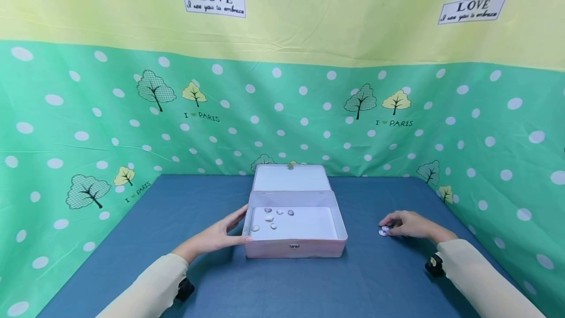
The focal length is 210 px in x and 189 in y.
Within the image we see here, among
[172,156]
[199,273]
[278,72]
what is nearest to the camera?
[199,273]

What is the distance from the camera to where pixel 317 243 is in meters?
0.472

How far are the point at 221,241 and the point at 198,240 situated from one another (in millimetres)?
46

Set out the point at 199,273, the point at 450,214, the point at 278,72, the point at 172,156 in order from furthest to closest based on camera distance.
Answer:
the point at 172,156
the point at 450,214
the point at 278,72
the point at 199,273

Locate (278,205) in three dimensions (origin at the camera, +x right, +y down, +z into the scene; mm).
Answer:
(-24, 158, 638)

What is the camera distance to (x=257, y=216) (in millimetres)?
605

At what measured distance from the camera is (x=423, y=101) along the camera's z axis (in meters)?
0.616

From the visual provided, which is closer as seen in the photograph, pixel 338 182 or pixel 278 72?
pixel 278 72

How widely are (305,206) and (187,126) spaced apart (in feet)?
1.544

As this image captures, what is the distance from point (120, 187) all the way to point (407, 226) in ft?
2.728

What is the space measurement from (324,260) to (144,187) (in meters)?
0.663

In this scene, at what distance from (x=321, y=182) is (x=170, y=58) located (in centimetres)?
57.7

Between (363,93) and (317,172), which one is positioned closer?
(363,93)

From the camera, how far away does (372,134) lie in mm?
703

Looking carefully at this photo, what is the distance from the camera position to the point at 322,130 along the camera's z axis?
685 mm

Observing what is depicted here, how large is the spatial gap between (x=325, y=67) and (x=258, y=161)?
0.404 metres

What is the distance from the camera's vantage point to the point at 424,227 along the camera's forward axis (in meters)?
0.467

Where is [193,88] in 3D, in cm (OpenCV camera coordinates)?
(-26.5, -22.4, 59.0)

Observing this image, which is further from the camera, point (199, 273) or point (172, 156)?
point (172, 156)

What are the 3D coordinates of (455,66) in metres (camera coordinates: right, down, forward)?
(0.454, -0.274, 0.548)

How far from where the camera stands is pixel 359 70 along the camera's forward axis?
587 millimetres

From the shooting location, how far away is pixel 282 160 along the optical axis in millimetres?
754

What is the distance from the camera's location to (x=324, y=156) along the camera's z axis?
0.735 m
